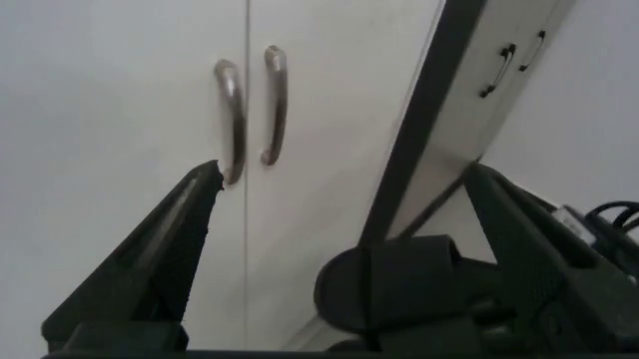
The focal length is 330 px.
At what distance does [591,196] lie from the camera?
0.962 metres

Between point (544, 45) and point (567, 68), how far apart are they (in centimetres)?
9.7

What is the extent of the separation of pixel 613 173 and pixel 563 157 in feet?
0.410

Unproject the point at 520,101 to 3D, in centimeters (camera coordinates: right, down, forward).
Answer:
(62.1, -25.1, 97.7)

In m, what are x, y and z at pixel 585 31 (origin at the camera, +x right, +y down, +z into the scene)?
(0.684, -0.387, 0.809)

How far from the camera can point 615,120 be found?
0.850m

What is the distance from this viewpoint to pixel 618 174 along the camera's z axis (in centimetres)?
89.5

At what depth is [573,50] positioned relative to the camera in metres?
0.841

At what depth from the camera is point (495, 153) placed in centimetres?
109.4

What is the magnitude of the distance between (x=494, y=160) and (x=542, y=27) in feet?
1.557

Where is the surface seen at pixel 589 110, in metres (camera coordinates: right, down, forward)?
(0.751, -0.201, 0.875)

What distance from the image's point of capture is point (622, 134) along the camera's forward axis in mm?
855

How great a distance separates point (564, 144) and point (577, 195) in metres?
0.175

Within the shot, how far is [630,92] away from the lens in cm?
81.1

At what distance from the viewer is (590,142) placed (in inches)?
35.65

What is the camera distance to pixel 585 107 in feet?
2.879
